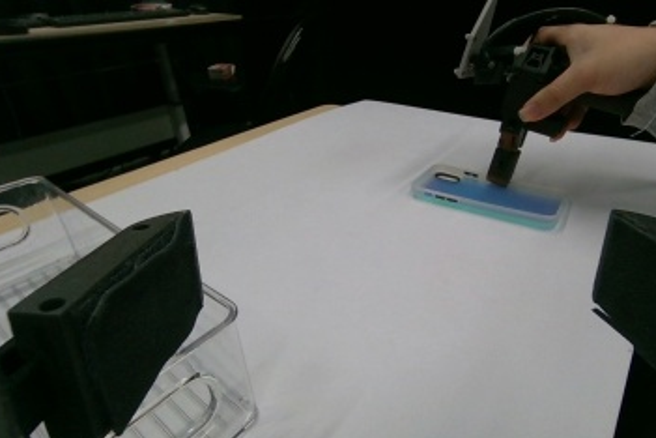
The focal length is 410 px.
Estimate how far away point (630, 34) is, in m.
0.327
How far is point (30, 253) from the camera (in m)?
0.315
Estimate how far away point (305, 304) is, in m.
0.288
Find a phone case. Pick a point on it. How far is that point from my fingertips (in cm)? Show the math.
Where the fingertips would meet: at (407, 248), depth: about 11.2 cm
Phone case: at (447, 186), depth: about 43.5 cm
Forward = object depth - fingertip depth = 43.5 - 11.2 = 32.3 cm
Right of the fingertips: about 7.4 cm
Down from the fingertips: about -4.7 cm
Straight-line distance = sqrt(forward^2 + right^2 + down^2) = sqrt(32.3^2 + 7.4^2 + (-4.7)^2) = 33.5 cm
